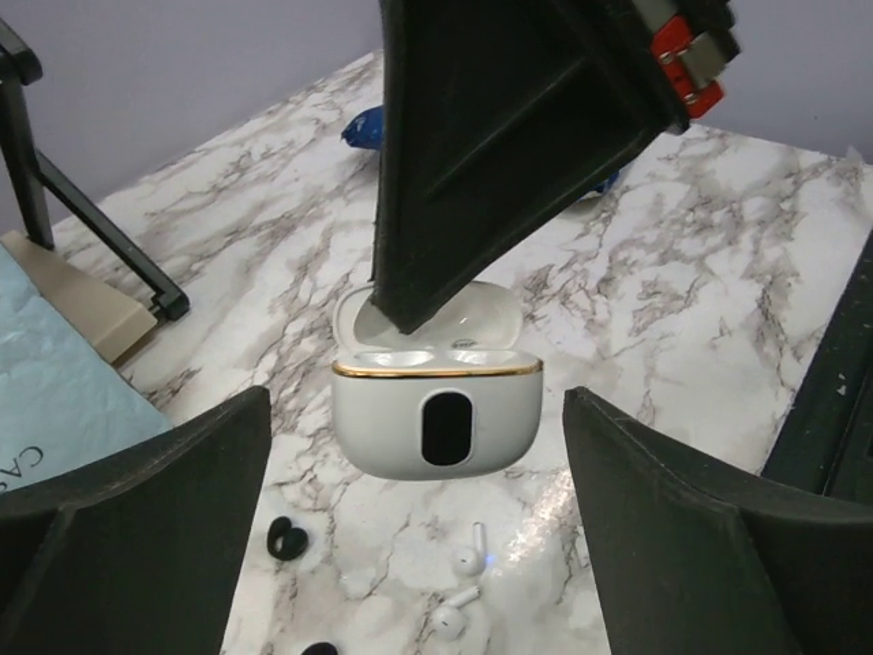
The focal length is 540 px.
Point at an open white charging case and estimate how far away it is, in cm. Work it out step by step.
Location: (434, 410)
Edges: (331, 384), (541, 378)
Span in the image = √((541 − 331)² + (384 − 378)²) = 210 px
Actual span ≈ 5.0 cm
Depth = focal length × actual span / span in the image = 540 × 5.0 / 210 = 12.9 cm
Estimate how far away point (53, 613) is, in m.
0.07
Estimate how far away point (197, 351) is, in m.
0.44
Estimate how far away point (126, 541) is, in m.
0.08
